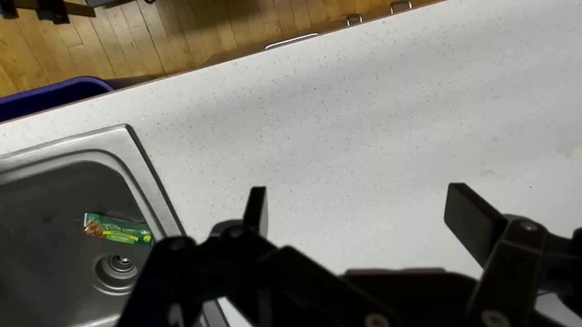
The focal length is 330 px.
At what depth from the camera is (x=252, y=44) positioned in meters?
1.28

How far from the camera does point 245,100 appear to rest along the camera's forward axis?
47.5 centimetres

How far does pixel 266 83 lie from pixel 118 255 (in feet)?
1.85

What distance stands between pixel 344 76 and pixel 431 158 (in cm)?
20.7

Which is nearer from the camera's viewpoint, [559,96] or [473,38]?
[473,38]

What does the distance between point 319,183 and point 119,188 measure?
389mm

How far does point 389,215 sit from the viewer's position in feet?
1.91

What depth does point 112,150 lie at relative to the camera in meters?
0.47

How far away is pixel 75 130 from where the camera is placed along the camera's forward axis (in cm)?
46.3

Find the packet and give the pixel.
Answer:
(119, 229)

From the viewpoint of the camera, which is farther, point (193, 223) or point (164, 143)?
point (193, 223)

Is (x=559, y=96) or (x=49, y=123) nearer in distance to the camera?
(x=49, y=123)

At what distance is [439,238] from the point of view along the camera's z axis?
24.35 inches

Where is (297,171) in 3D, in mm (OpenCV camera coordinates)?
(6, 19, 528)

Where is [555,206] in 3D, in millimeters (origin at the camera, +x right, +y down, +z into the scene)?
(490, 88, 623)

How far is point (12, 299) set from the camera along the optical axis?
677 mm

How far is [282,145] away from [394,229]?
262mm

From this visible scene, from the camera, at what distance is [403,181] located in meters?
0.56
